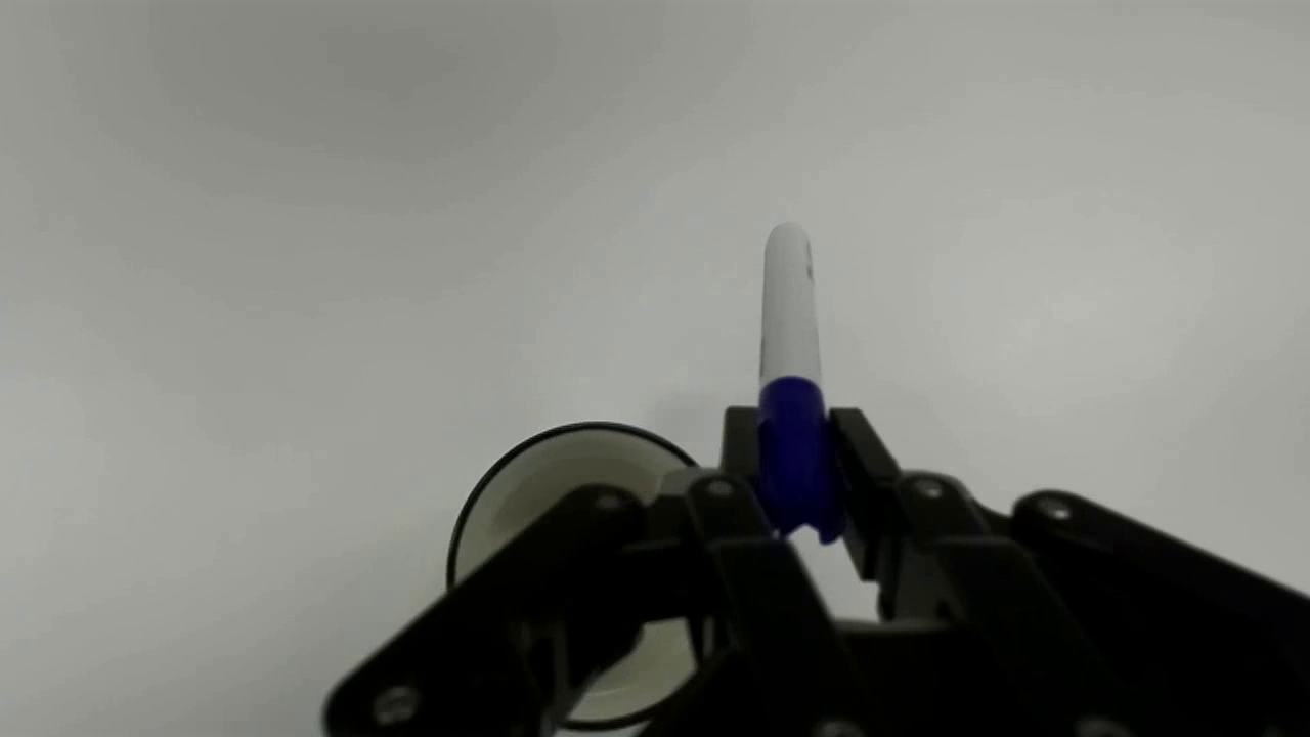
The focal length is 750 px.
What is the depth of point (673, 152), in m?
0.383
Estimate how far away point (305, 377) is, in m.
0.329
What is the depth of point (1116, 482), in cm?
37.4
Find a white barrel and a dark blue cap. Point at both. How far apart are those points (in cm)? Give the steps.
White barrel: pixel (791, 307), depth ≈ 20.4 cm
Dark blue cap: pixel (793, 434), depth ≈ 15.9 cm
Gap in the image plane ≈ 3.2 cm
Depth gap = 20.4 - 15.9 = 4.5 cm
Total distance = √(gap in the image plane² + depth gap²) = √(3.2² + 4.5²) = 5.5 cm
